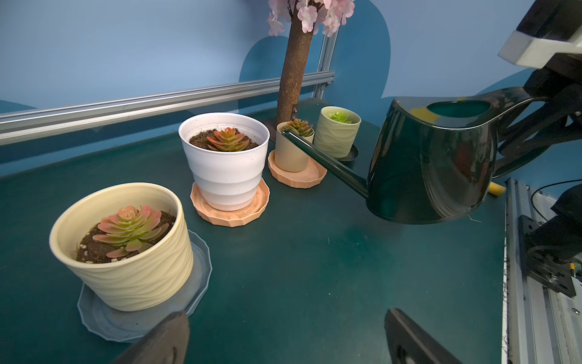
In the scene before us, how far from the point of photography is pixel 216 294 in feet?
0.845

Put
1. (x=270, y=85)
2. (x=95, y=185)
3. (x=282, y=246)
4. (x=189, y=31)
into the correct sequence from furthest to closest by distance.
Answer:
(x=270, y=85) > (x=189, y=31) > (x=95, y=185) > (x=282, y=246)

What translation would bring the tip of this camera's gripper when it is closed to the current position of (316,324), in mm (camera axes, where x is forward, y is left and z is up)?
(157, -36, -100)

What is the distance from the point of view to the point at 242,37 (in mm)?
517

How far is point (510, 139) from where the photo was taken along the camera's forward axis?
0.772ft

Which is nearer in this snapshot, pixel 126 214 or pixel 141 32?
pixel 126 214

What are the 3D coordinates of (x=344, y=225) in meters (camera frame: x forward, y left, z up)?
(0.374, -0.105, -0.054)

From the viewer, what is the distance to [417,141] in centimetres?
22.9

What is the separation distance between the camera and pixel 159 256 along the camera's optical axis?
18.6cm

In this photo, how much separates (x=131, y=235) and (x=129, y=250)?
1.7 centimetres

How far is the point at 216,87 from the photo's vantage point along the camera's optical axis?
51.0cm

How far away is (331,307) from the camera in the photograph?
26.9cm

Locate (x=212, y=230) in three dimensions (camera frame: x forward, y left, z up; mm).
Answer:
(322, 118, -54)

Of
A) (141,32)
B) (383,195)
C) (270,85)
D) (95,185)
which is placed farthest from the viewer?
(270,85)

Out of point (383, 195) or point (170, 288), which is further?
point (383, 195)

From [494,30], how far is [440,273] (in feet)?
1.892

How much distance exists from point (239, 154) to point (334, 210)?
217 mm

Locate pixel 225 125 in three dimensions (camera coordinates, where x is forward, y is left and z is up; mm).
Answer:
(350, 106, 109)

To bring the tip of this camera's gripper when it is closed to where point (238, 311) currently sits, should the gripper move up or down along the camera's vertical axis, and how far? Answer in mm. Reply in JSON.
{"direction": "down", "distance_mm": 84}

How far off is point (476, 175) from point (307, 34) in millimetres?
384

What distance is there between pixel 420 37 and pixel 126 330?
86.1cm

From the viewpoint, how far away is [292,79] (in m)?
0.477

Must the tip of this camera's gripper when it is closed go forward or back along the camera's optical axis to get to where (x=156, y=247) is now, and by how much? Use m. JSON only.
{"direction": "forward", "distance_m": 0.083}

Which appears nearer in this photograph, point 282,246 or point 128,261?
point 128,261

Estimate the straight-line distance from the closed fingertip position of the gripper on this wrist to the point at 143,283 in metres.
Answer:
0.170

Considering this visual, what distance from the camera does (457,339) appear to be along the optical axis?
0.266 metres

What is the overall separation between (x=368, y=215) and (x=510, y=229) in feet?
1.075
